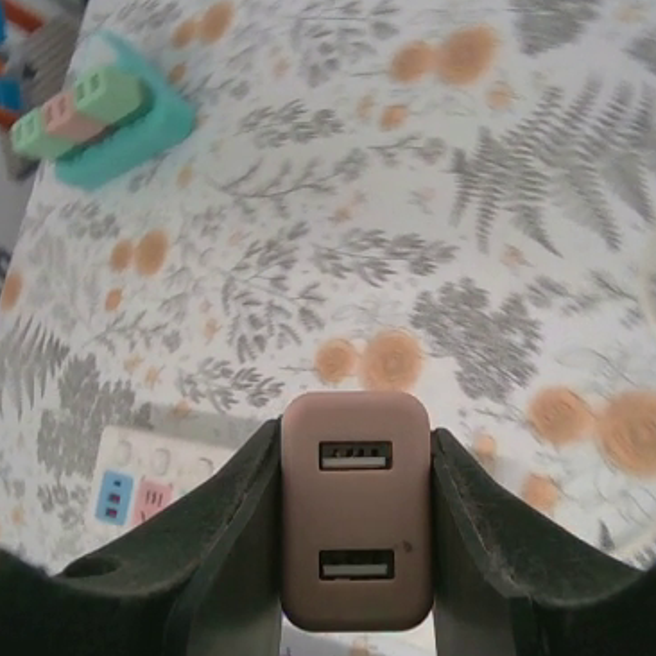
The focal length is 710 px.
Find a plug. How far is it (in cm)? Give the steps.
Position in the image: (353, 447)
Endpoints: (356, 393), (356, 630)
Size in the image = 630 - 393 = 237 px
Actual size ≈ 4.0 cm
Distance = focal length × actual size / size in the image = 710 × 4.0 / 237 = 12.0 cm
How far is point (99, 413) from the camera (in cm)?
57.0
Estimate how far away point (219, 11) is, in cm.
59.1
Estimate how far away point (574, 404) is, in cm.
34.6
